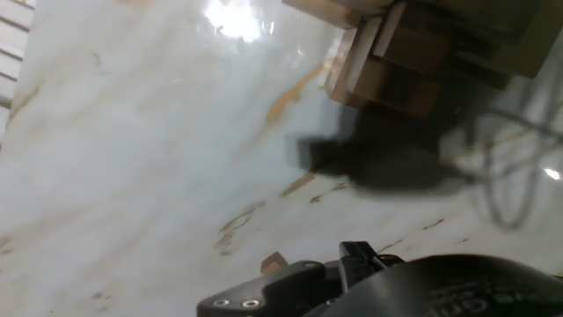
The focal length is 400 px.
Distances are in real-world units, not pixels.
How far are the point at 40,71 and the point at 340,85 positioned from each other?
0.862 ft

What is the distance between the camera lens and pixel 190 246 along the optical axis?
0.40 m

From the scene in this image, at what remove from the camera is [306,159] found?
374mm

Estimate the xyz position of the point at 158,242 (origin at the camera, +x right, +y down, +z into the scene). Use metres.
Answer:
(-0.128, 0.082, 0.399)

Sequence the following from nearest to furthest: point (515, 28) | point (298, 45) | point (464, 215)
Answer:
point (515, 28) < point (298, 45) < point (464, 215)

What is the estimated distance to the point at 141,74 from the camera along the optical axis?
0.35 m

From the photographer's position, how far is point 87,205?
0.39m

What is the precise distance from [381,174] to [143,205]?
231 millimetres

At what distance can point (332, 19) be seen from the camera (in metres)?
0.33

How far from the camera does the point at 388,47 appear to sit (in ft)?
0.69

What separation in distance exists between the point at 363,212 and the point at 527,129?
16.7 centimetres

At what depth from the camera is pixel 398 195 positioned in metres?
0.38

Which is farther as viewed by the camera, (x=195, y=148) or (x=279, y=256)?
(x=279, y=256)

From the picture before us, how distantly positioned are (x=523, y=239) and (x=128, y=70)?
0.41 m

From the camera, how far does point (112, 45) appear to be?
343mm

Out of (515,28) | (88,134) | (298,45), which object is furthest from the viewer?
(88,134)

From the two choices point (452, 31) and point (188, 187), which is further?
point (188, 187)

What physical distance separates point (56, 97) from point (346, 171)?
27.0 cm

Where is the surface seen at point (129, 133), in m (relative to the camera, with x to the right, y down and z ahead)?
(-0.144, -0.024, 0.366)

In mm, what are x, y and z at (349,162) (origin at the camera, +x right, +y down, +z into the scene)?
(59, 2, 375)

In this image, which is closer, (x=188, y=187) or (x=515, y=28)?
(x=515, y=28)

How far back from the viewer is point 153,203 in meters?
0.39

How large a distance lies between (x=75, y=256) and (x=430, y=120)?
0.37 m
